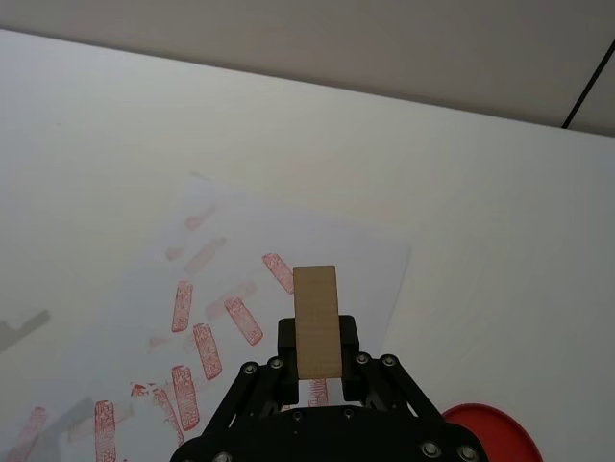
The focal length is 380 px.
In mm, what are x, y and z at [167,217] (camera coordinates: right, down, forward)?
(-121, -12, 332)

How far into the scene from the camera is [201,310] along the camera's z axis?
0.923 ft

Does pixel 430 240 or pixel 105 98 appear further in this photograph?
pixel 105 98

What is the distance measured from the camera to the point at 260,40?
407 millimetres

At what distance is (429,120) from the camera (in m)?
0.37

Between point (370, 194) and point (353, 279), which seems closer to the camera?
point (353, 279)

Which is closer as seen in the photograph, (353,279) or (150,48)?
(353,279)

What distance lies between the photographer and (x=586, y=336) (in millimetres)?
253

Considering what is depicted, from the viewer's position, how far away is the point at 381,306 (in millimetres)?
275

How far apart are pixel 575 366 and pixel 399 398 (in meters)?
0.18

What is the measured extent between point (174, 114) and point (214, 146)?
0.244 ft

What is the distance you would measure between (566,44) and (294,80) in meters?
0.26

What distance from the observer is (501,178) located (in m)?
0.33

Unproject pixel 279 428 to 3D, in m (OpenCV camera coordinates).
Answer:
(-0.008, 0.059, 0.112)

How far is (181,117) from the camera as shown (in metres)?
0.40

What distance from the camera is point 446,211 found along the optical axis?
313mm

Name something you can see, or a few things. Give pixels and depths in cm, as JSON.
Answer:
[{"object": "stamp", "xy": [316, 333], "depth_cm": 15.0}, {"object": "paper", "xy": [322, 242], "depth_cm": 30.7}]

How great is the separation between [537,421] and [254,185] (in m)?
0.27
